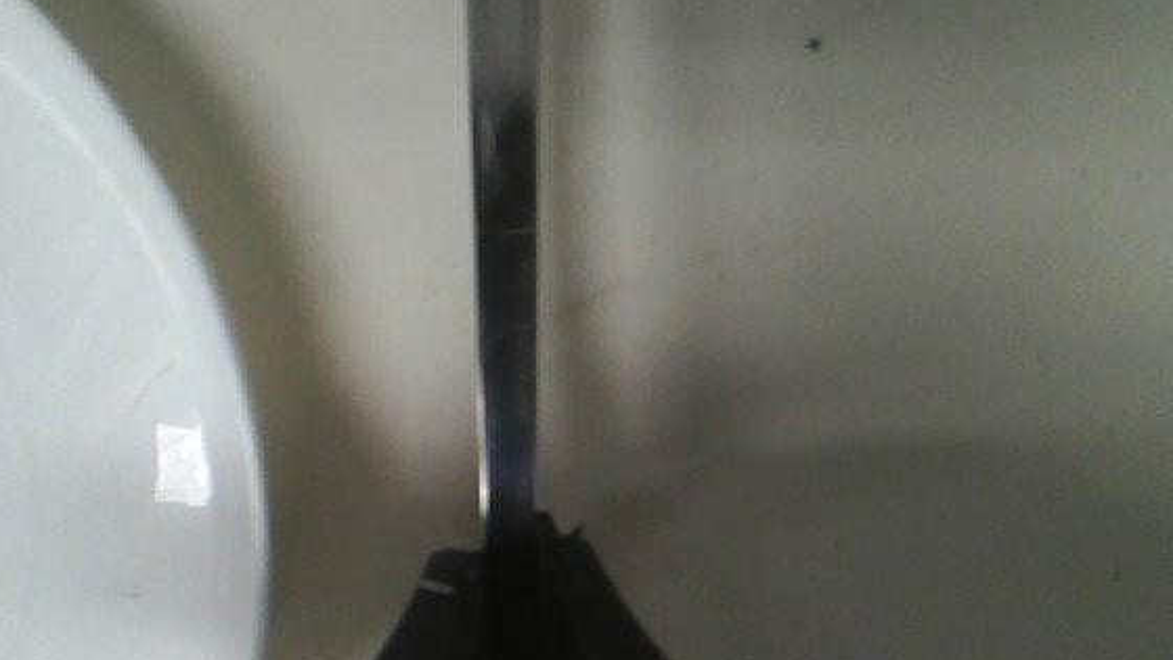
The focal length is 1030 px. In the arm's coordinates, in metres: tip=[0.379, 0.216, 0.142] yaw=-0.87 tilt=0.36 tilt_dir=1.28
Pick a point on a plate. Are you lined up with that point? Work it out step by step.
Plate: at (49, 520)
Spot straight below the gripper: (549, 581)
Offset right in the image ≈ -0.067 m
Offset up in the image ≈ 0.008 m
Image right, in the arm's axes = (cos(yaw), sin(yaw)) = (cos(-0.87), sin(-0.87)) = (0.645, -0.764)
Image up, in the arm's axes = (-sin(yaw), cos(yaw)) = (0.764, 0.645)
Move = offset right * image right + offset up * image up = -0.067 * (0.645, -0.764) + 0.008 * (0.764, 0.645) = (-0.037, 0.056) m
New position = tip + move = (0.379, 0.216) + (-0.037, 0.056) = (0.342, 0.272) m
Length of the move = sqrt((-0.037)^2 + 0.056^2) = 0.067 m
Lined up (within 0.02 m)? 0.067 >= 0.02, so no
